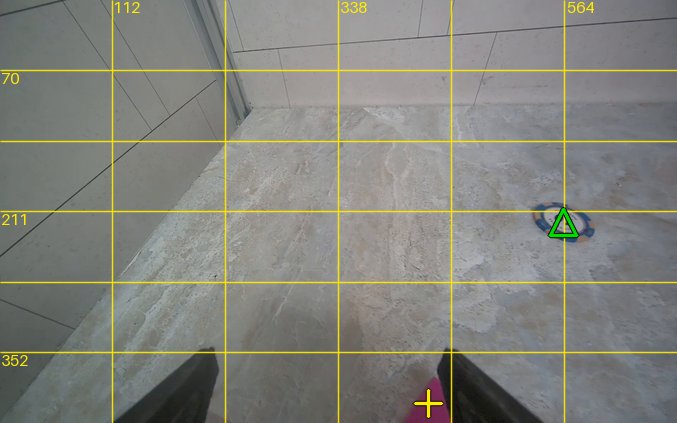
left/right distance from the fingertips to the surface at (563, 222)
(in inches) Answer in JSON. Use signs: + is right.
{"right_in": 8}

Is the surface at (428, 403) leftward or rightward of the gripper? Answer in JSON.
{"estimate": "right"}

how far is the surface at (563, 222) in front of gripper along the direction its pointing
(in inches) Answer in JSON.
{"estimate_in": 5}

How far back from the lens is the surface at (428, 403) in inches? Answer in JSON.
{"estimate_in": 5}

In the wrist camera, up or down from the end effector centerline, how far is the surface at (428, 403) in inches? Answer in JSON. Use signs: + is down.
{"down_in": 2}

